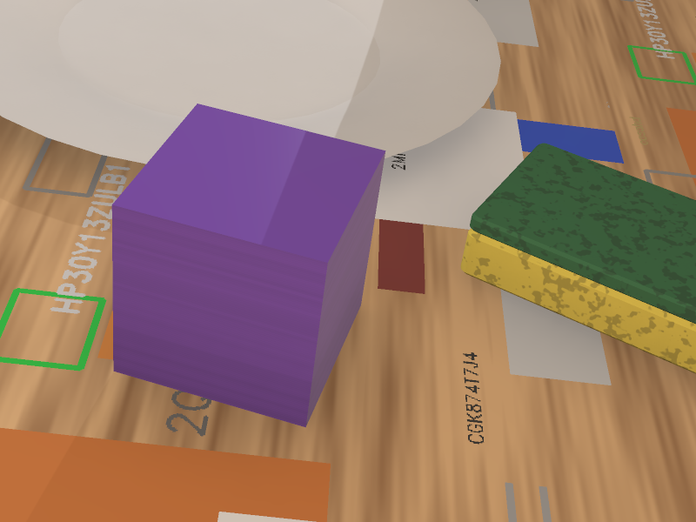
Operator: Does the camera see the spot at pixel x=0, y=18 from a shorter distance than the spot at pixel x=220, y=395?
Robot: No
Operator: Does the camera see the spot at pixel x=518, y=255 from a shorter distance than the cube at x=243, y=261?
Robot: No
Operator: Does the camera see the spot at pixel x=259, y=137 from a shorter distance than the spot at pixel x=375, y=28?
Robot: Yes
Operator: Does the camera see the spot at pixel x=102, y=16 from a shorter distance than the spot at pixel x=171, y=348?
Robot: No
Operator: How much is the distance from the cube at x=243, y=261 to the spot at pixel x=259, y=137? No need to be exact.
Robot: 5 cm
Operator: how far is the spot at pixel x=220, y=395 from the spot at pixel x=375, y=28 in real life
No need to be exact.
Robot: 26 cm
